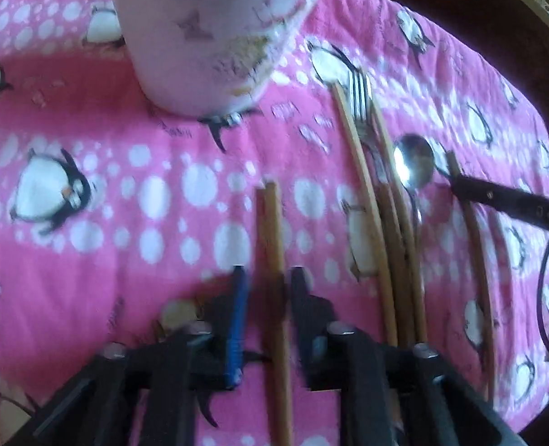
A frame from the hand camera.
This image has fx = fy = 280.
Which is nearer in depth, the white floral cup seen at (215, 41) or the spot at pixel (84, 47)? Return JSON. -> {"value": "white floral cup seen at (215, 41)"}
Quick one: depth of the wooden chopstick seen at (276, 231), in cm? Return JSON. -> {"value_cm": 14.1}
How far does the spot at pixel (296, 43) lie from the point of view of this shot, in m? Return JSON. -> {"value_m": 0.197}
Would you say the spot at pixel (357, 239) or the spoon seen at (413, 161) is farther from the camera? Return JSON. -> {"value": "spoon seen at (413, 161)"}
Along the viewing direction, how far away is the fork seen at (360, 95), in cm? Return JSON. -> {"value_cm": 19.7}
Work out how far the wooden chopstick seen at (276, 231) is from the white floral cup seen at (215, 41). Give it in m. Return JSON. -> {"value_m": 0.095}
